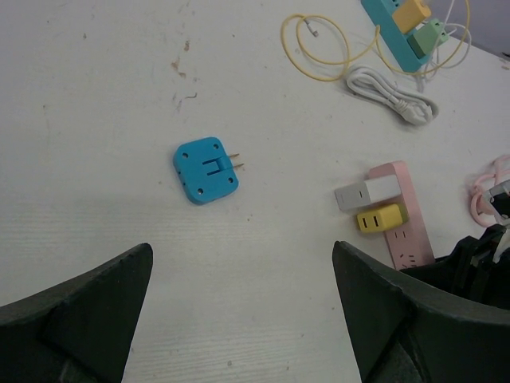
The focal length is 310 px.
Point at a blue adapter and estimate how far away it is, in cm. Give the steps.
Pixel: (206, 168)
Opposite edges: (195, 140), (219, 197)
Apparent size = √((219 − 195)² + (197 − 140)²) = 62 px
Physical size ≈ 6.5 cm
Depth = focal length × physical size / apparent size = 310 × 6.5 / 62 = 32.5 cm
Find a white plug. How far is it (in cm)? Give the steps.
Pixel: (365, 193)
Opposite edges: (337, 201), (398, 183)
Apparent size = √((398 − 337)² + (201 − 183)²) = 64 px
Physical size ≈ 7.7 cm
Depth = focal length × physical size / apparent size = 310 × 7.7 / 64 = 37.3 cm
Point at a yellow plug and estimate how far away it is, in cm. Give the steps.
Pixel: (380, 219)
Opposite edges: (357, 225), (407, 212)
Apparent size = √((407 − 357)² + (225 − 212)²) = 52 px
Physical size ≈ 6.2 cm
Depth = focal length × physical size / apparent size = 310 × 6.2 / 52 = 37.0 cm
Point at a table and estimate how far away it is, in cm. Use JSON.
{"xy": [96, 120], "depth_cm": 30.0}
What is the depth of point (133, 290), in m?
0.124
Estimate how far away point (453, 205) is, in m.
0.508
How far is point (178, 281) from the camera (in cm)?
29.6
